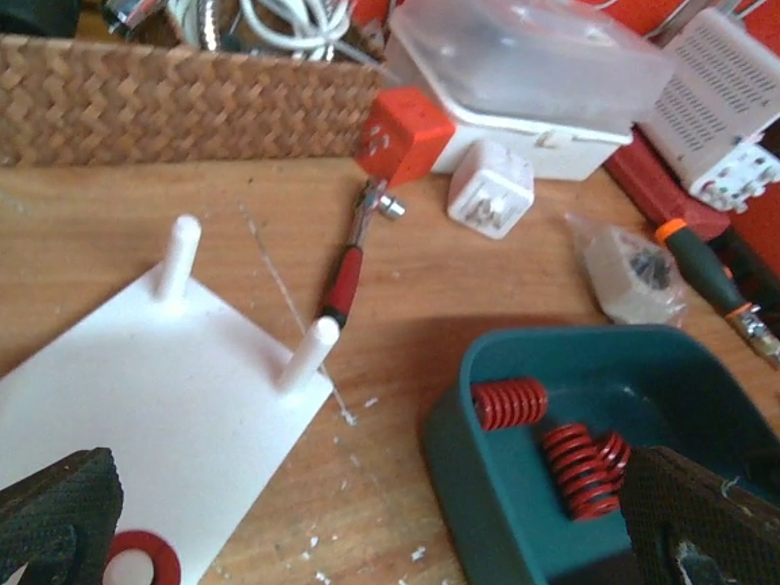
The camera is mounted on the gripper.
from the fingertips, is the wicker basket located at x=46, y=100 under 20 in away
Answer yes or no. yes
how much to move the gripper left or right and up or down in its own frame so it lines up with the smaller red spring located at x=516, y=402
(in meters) right: 0.089 m, down: 0.128 m
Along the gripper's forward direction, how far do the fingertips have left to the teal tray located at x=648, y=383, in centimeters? 26.3 cm
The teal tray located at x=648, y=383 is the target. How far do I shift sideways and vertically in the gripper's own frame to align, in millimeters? right: 215 mm, down: 169 mm
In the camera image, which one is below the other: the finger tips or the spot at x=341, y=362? the finger tips
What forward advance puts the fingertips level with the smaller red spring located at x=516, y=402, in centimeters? 18.7 cm
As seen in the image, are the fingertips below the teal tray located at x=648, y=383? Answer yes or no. yes
